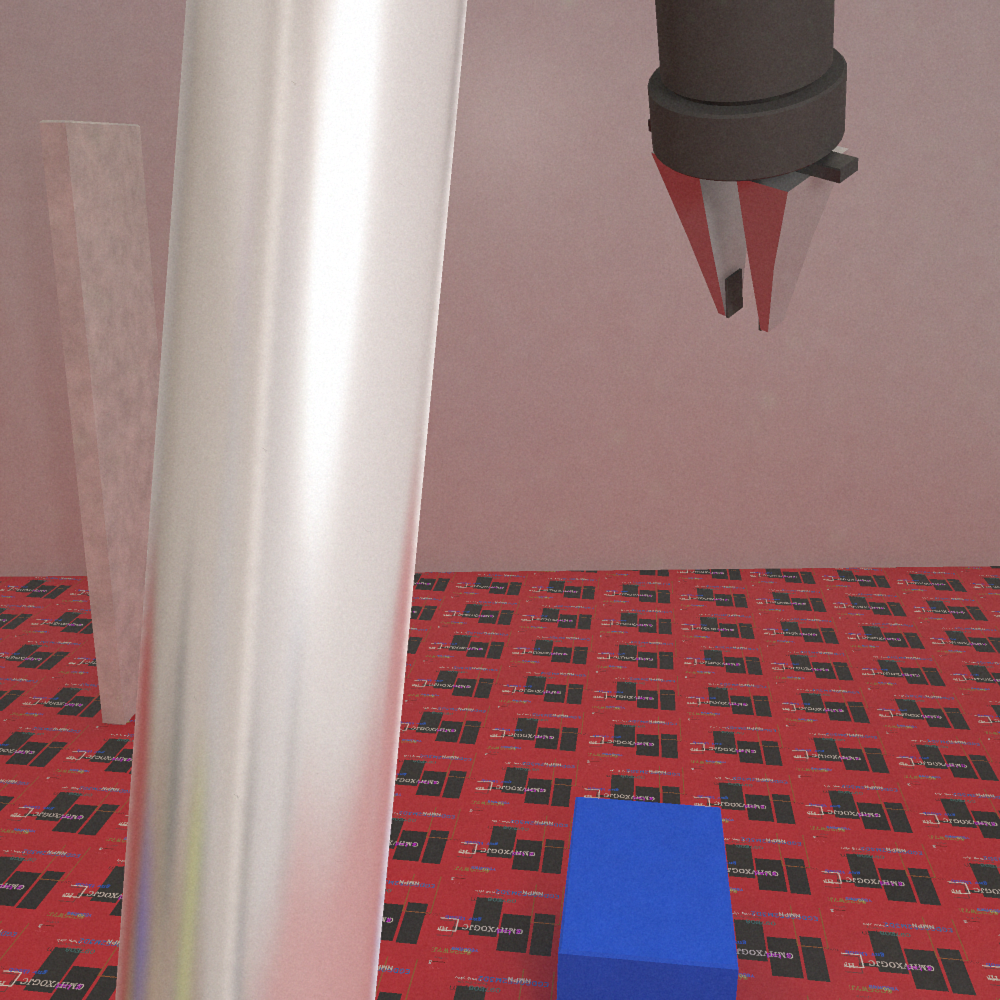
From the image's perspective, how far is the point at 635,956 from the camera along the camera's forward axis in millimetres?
1445

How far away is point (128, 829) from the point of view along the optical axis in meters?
0.18

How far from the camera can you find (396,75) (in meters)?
0.16

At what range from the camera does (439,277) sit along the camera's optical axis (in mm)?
178

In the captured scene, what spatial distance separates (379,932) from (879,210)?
321.5 centimetres

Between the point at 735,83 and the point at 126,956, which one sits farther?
the point at 735,83

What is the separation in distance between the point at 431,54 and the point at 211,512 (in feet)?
0.24

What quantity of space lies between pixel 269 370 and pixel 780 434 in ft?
10.59

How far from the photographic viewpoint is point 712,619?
301.8 centimetres

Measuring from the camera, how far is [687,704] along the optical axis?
100.42 inches

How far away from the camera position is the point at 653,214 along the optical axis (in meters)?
3.07

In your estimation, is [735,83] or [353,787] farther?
[735,83]

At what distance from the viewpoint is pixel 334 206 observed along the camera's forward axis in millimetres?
159

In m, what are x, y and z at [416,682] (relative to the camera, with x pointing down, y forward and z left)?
(0.427, 2.645, 0.195)

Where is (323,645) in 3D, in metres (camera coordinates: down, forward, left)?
(0.021, 0.166, 0.026)

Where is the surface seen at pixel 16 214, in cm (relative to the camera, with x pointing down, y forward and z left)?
(-75.3, 298.4, 127.5)

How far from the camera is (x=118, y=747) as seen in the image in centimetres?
234.6

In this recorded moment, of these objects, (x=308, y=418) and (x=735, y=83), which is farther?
(x=735, y=83)

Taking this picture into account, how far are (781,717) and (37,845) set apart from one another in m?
1.53

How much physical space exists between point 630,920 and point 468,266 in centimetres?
199.4

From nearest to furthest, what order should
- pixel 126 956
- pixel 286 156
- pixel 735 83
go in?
pixel 286 156 → pixel 126 956 → pixel 735 83

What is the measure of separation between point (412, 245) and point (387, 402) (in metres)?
0.02

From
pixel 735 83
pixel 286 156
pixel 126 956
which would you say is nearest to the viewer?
pixel 286 156
